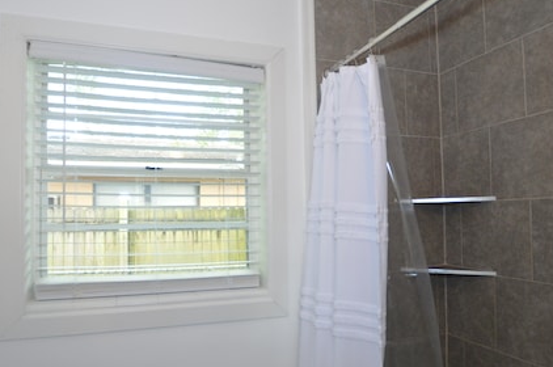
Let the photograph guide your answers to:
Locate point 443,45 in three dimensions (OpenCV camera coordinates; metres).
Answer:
(0.76, -0.64, 1.80)

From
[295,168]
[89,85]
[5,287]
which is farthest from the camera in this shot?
[295,168]

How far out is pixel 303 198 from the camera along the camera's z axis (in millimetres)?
1484

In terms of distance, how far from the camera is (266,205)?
56.5 inches

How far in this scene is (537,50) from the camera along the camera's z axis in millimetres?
1443

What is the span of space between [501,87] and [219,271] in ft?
4.48

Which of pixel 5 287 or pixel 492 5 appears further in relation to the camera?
pixel 492 5

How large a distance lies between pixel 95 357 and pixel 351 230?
3.30 ft

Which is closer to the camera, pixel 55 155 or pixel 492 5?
pixel 55 155

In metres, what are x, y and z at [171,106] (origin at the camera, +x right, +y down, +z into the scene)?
(-0.42, -0.30, 1.33)

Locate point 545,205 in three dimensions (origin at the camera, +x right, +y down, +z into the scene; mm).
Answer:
(956, 88, 1394)

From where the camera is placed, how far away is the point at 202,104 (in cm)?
138

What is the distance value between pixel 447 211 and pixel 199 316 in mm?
1255

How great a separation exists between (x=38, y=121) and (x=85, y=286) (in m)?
0.62

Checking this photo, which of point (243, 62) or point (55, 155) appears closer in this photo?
point (55, 155)

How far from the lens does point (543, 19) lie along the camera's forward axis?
4.70 ft

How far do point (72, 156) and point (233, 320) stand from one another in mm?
873

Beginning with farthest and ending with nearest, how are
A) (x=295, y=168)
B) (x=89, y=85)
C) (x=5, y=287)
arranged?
1. (x=295, y=168)
2. (x=89, y=85)
3. (x=5, y=287)

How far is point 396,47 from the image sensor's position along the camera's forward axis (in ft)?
5.65

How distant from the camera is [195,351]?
1.24 meters

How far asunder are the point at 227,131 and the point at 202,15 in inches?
18.1

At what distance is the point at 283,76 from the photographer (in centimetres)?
149

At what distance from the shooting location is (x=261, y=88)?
1.50 meters
